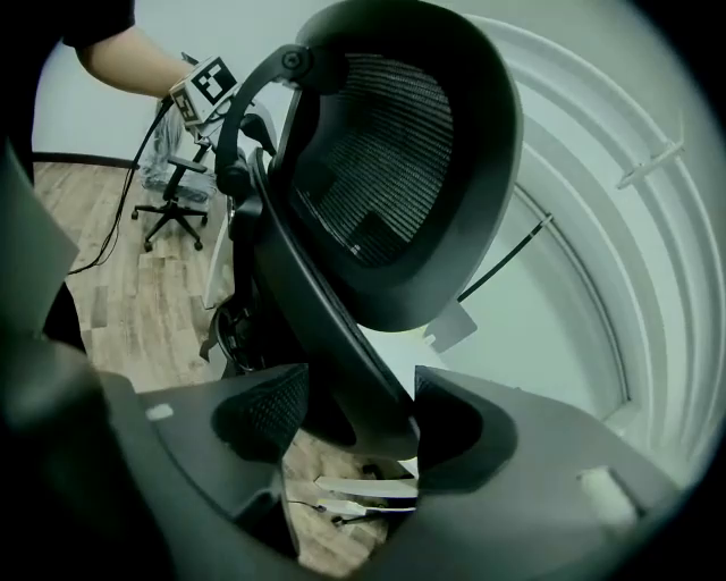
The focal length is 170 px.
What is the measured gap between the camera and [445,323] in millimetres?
741

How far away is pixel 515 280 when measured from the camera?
0.794 meters

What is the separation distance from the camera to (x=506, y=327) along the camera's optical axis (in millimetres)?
823

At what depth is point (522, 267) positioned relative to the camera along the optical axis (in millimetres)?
771

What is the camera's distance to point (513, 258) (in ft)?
2.604

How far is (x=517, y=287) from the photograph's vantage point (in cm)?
78.9

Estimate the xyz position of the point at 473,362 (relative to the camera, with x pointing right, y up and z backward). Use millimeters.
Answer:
(678, -471, -910)

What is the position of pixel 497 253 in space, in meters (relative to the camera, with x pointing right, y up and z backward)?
(0.768, 0.191, -0.837)

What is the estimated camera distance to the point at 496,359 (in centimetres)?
84.7

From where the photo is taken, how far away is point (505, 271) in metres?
0.820

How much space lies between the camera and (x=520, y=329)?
0.785m

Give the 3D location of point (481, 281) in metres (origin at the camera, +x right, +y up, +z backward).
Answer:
(0.686, 0.028, -0.892)
